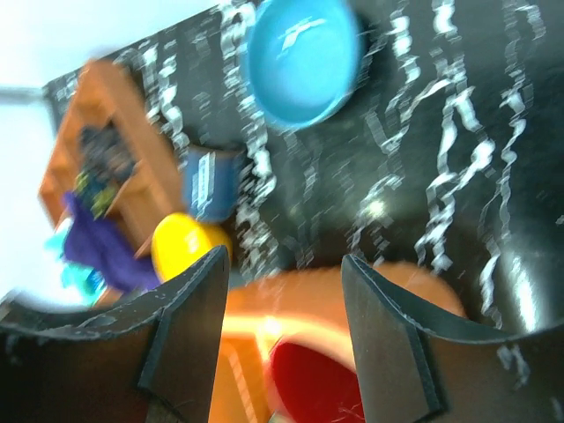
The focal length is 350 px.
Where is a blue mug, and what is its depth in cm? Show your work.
Position in the image: (212, 169)
Edge pixels: (205, 222), (215, 149)
Size in pixels = √((215 − 205)² + (222 − 149)²) = 74 px
Actual size ≈ 8.3 cm
Depth = focal length × actual size ÷ size in pixels = 350 × 8.3 ÷ 74 = 39.3 cm
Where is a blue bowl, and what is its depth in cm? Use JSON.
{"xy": [302, 56], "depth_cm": 32.4}
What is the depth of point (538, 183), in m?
0.249
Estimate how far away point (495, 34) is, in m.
0.245
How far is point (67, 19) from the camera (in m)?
0.389
